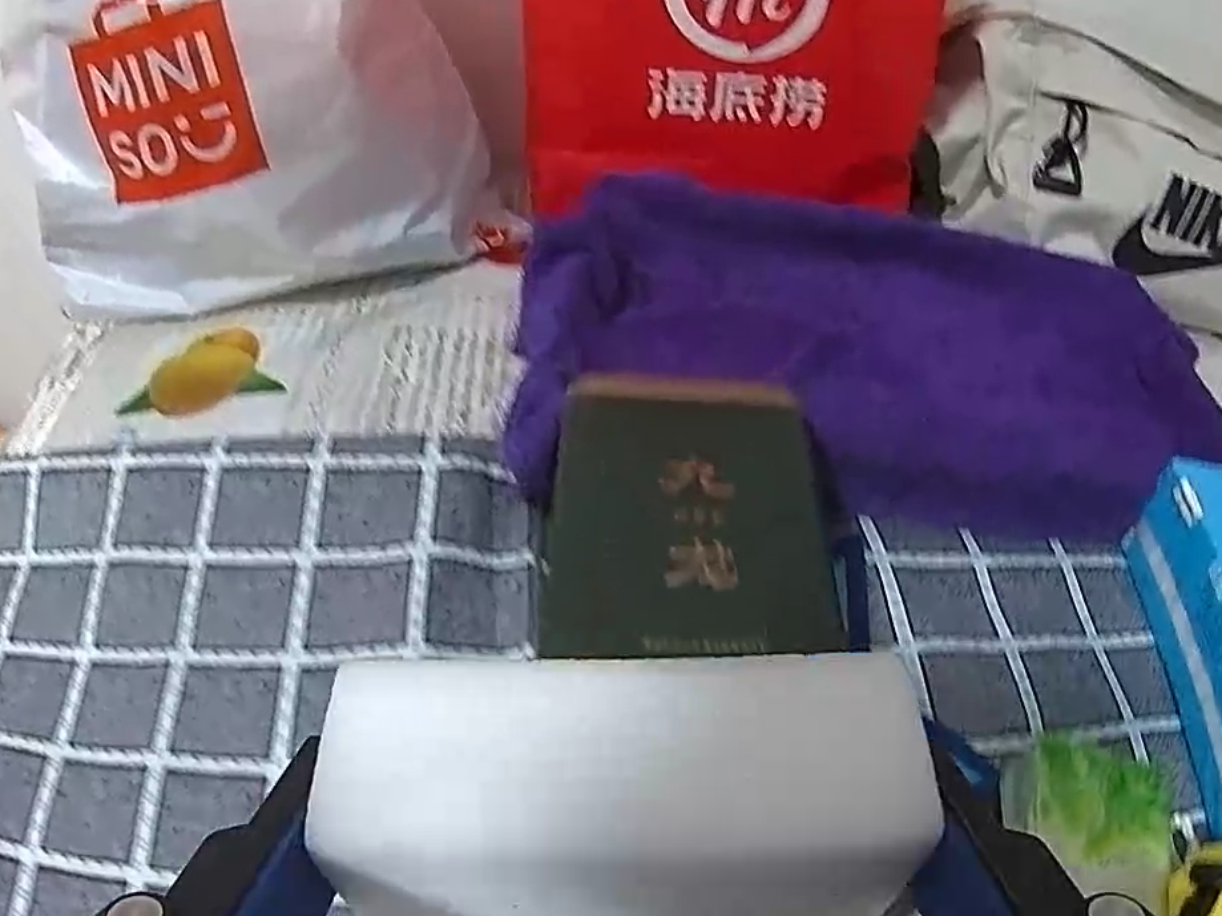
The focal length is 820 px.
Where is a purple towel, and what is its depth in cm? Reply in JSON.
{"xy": [850, 356], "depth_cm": 37.8}
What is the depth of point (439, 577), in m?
0.271
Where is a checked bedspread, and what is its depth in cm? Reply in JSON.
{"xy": [105, 621], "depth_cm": 25.3}
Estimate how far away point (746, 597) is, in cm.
20.6
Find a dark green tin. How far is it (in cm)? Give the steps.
Location: (689, 543)
Opposite edges: (541, 517), (827, 517)
Size in pixels = 827 - 541 = 286 px
Actual size ~ 8.1 cm
Depth = focal length * actual size / size in pixels = 820 * 8.1 / 286 = 23.2 cm
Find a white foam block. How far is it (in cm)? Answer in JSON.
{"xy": [624, 801], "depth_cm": 9.2}
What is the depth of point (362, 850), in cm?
8.9
